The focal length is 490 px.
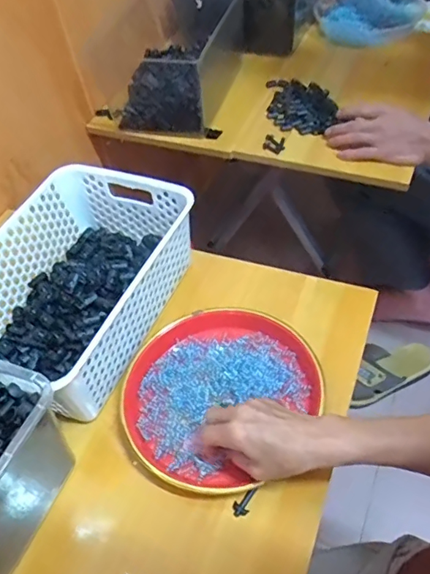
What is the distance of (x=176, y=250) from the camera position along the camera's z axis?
61.5 centimetres

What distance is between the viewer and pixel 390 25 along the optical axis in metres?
1.054

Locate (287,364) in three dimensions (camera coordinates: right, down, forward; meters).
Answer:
(0.086, 0.091, 0.562)

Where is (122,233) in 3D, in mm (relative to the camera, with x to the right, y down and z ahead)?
(-134, -78, 724)

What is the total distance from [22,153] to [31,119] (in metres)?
0.058

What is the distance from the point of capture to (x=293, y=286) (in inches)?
26.39

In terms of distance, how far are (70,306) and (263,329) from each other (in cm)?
24.1

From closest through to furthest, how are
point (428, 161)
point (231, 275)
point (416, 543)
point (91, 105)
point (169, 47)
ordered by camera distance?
point (416, 543) < point (231, 275) < point (428, 161) < point (91, 105) < point (169, 47)

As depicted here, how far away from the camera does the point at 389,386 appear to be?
1042mm

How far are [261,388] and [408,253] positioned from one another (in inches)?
28.18

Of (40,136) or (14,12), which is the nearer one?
(14,12)

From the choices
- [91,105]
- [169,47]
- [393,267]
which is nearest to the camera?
[91,105]

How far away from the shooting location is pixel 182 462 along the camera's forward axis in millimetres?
501

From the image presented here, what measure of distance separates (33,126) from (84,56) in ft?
0.555

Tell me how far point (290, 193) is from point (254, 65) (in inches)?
10.74

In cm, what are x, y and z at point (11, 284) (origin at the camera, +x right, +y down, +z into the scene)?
(-25.8, -0.2, 63.2)

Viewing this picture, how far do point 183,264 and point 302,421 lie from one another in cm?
28.7

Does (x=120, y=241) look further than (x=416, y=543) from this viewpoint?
Yes

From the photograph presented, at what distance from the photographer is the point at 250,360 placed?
56.3 cm

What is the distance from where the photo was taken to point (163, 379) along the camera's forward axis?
566 millimetres

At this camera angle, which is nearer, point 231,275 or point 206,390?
point 206,390

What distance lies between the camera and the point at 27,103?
82.8 cm

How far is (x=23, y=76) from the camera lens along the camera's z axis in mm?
809
